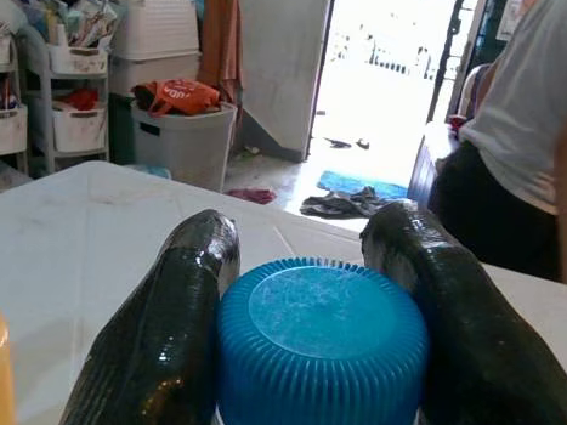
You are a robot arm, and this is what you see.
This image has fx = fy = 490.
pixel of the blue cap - (319, 362)
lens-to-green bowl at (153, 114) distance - Green bowl not found.
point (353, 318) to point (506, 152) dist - 94.1 cm.
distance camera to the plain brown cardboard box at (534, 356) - Can't see any plain brown cardboard box.
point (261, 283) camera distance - 7.5 cm.
